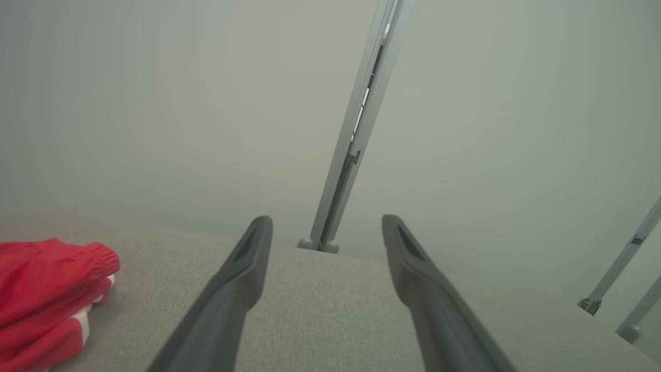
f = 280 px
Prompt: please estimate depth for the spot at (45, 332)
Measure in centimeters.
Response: 16.8 cm

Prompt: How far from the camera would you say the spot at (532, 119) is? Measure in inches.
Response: 27.6 in

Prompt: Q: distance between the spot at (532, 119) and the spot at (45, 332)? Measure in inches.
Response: 36.3 in

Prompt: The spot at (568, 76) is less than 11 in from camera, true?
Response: nope

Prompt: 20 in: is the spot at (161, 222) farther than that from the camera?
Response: yep

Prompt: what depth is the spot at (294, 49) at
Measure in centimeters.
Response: 58.5 cm

